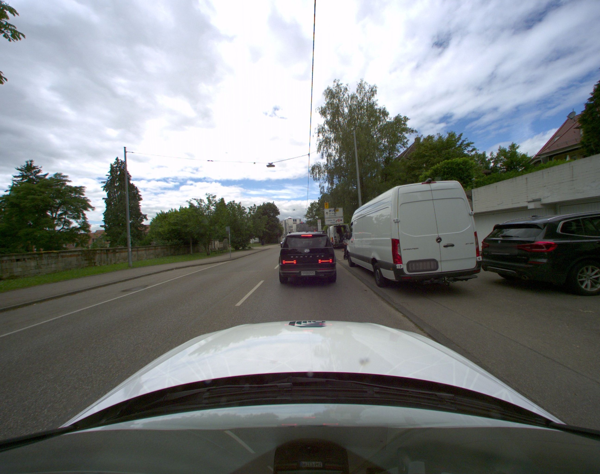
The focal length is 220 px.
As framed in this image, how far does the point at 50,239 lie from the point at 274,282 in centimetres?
5015

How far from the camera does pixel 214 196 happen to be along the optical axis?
23014 mm

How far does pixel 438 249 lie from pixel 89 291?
39.3ft

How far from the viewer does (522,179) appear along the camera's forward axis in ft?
31.2

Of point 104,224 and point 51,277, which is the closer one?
point 51,277

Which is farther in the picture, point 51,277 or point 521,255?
point 51,277

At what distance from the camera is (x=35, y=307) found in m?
6.77

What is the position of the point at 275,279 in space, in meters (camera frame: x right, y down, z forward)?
(-1.05, 1.57, 8.15)

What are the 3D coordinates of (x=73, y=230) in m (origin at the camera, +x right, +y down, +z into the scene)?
(-45.70, -0.93, 44.45)

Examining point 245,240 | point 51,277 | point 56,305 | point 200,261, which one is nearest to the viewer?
point 56,305

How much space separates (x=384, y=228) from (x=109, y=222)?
5571 centimetres

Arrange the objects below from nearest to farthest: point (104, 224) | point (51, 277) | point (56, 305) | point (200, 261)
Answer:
point (56, 305)
point (51, 277)
point (200, 261)
point (104, 224)

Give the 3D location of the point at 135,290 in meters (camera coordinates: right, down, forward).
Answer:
(-6.21, 2.00, 8.24)

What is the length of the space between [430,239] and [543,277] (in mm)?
2250

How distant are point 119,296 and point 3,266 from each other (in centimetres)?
952

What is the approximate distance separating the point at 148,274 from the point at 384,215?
12.9m

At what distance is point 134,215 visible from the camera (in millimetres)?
47321

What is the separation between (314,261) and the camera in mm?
6711

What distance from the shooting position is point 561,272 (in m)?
4.49

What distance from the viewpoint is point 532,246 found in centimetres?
473

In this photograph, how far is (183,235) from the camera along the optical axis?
2720 centimetres

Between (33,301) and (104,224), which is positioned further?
(104,224)

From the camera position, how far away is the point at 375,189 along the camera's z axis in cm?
1945
